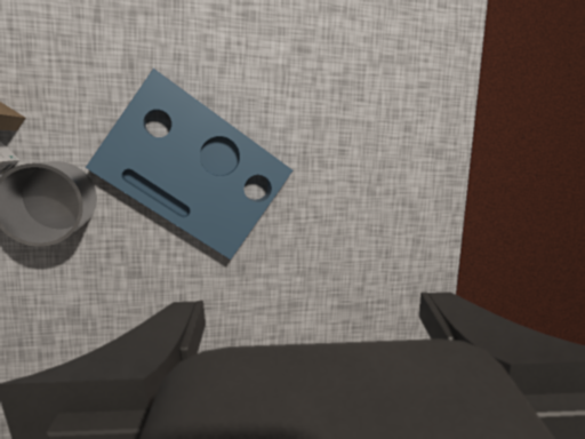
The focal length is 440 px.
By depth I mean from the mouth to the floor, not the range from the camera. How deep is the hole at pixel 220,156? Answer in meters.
0.014 m
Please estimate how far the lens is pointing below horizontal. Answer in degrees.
75 degrees
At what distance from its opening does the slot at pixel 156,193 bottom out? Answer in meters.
0.015 m
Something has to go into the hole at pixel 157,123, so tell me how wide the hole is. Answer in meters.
0.026 m
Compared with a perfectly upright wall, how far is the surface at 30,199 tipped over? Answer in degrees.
89 degrees
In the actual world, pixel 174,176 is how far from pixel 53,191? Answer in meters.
0.119 m
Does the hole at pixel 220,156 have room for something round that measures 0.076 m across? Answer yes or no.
no
